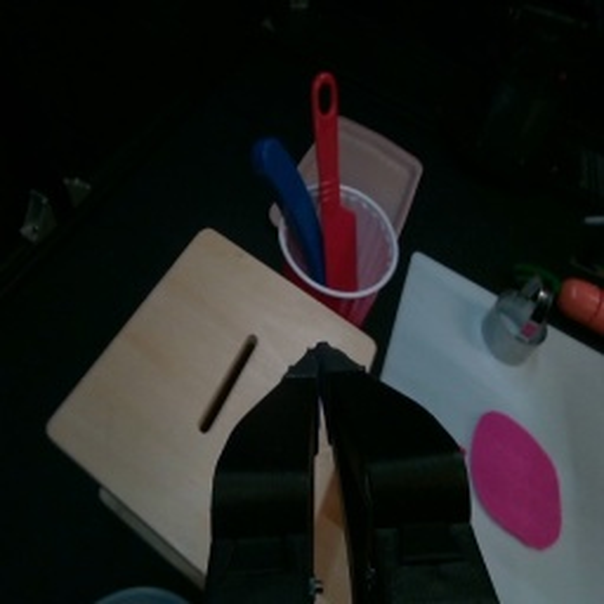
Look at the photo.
Is the red knife seen at 329,154 located more distant from the camera compared to pixel 345,416? Return a boolean.
True
How far away from the viewer does pixel 440,430 sit? In centimeters, please.
8.1 centimetres.
How far is the red knife seen at 329,154 from pixel 385,473? In centimeters, please.
26.2 centimetres.
